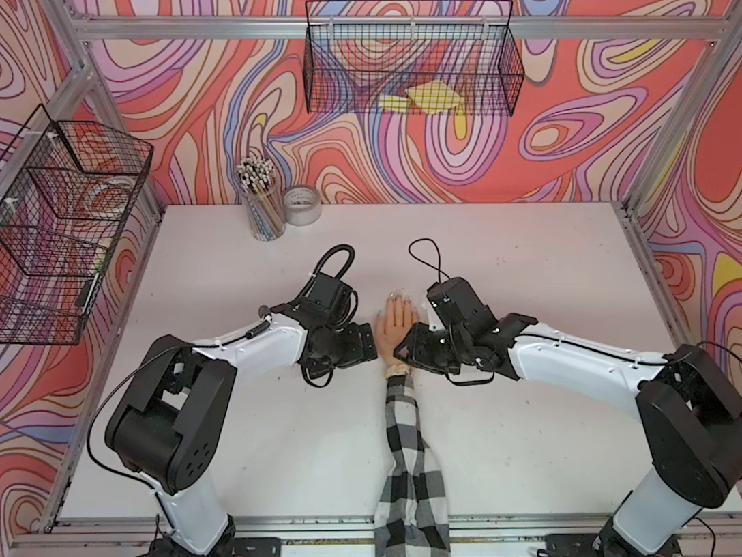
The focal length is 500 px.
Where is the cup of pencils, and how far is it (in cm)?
(264, 205), 108.5 cm
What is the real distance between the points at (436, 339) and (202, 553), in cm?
42.6
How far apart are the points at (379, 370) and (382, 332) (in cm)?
7.5
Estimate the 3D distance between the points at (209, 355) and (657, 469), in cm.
46.6
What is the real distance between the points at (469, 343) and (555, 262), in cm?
52.6
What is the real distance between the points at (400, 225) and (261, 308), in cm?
58.2
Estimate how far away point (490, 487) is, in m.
0.82
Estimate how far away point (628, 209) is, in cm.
126.4
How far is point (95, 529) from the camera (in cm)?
81.3
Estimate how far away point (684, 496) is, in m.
0.49
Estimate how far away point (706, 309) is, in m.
1.01
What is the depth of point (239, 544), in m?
0.76
